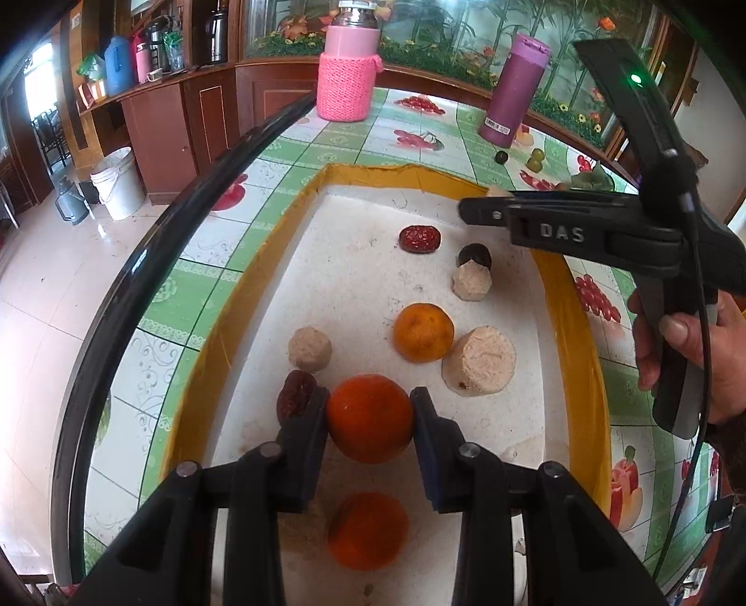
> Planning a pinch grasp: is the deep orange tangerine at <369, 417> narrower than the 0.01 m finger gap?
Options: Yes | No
No
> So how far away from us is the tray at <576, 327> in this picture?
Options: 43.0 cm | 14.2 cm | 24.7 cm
14.2 cm
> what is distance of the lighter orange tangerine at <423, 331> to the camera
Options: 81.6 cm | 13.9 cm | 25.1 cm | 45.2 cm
13.9 cm
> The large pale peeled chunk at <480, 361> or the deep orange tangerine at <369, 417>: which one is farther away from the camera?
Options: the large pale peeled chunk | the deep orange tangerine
the large pale peeled chunk
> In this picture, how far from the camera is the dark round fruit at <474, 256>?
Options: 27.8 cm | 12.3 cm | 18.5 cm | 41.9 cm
18.5 cm
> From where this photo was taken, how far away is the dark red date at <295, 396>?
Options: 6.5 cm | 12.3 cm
12.3 cm
